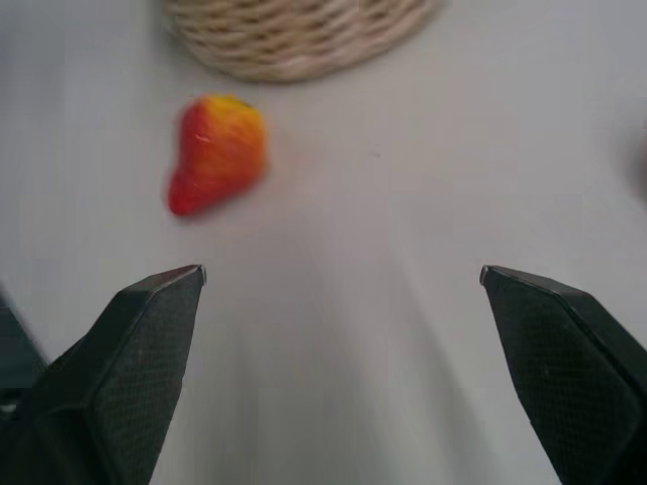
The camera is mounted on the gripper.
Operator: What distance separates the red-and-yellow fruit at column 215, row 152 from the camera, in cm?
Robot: 19.6 cm
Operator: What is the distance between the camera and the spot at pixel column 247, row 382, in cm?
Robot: 17.5 cm
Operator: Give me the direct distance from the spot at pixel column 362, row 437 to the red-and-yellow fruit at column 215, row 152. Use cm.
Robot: 14.4 cm
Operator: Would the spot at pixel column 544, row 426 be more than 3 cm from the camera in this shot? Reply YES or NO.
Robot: YES
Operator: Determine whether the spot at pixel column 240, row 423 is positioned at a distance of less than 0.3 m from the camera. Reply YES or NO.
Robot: YES
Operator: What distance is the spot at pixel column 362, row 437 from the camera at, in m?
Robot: 0.157 m
